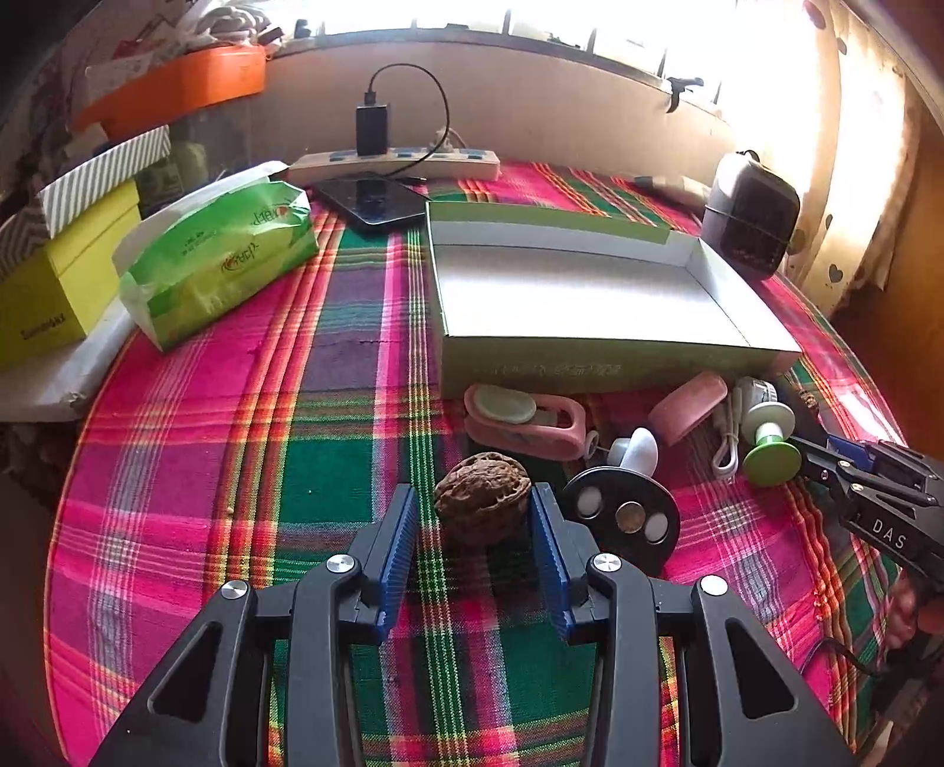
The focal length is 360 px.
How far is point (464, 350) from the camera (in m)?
0.14
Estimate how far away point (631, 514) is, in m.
0.10
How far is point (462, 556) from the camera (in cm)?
11.7
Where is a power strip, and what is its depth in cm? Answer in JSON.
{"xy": [460, 163], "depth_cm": 35.5}
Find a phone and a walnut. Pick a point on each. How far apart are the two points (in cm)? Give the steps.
Phone: pixel (375, 203), depth: about 27.4 cm
Walnut: pixel (479, 501), depth: about 10.7 cm
Offset in the image plane: about 21.9 cm
Depth offset = 27.4 - 10.7 = 16.7 cm
Straight-line distance = sqrt(offset in the image plane^2 + depth offset^2) = sqrt(21.9^2 + 16.7^2) = 27.5 cm
